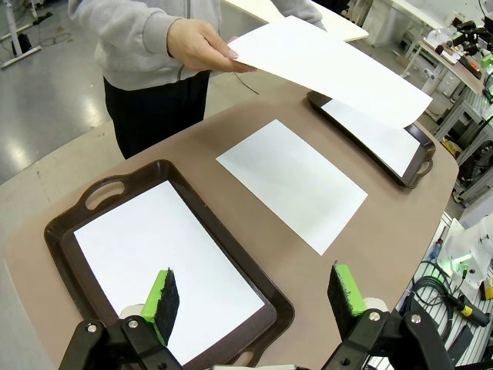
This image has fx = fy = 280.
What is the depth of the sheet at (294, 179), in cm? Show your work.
Physical span ~ 29.5 cm
Edges: (248, 137), (344, 225)
Apparent span = sqrt((344 - 248)**2 + (225 - 137)**2) = 130 px
Depth = focal length * physical span / apparent span = 280 * 29.5 / 130 = 63.5 cm
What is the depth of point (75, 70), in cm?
199.2
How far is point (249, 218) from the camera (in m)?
0.530
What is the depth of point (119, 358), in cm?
8.7
